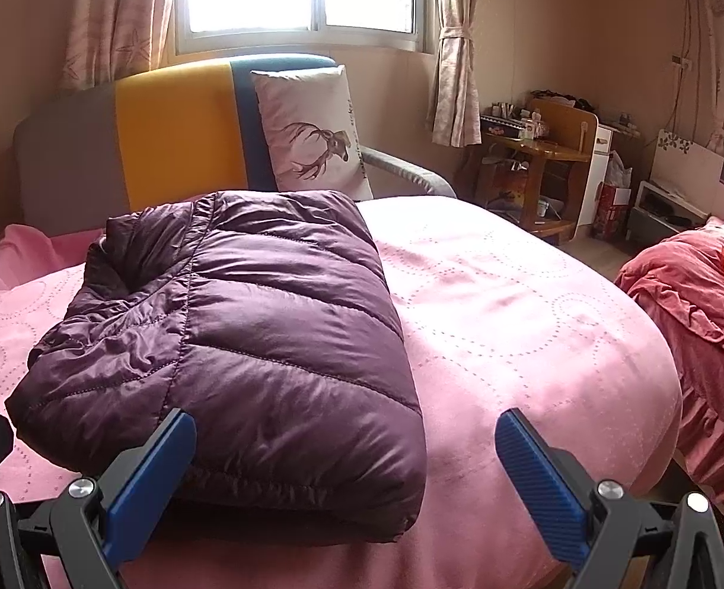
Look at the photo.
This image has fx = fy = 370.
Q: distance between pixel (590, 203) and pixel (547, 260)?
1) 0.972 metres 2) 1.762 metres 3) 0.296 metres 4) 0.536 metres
2
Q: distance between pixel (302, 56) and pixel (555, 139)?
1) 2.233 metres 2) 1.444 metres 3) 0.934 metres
2
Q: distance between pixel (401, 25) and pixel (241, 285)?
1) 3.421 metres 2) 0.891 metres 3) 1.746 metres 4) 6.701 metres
3
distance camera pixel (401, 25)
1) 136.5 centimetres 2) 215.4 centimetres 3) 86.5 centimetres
1
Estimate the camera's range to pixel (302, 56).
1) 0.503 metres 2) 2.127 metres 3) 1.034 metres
3
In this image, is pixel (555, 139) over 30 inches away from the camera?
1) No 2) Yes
2
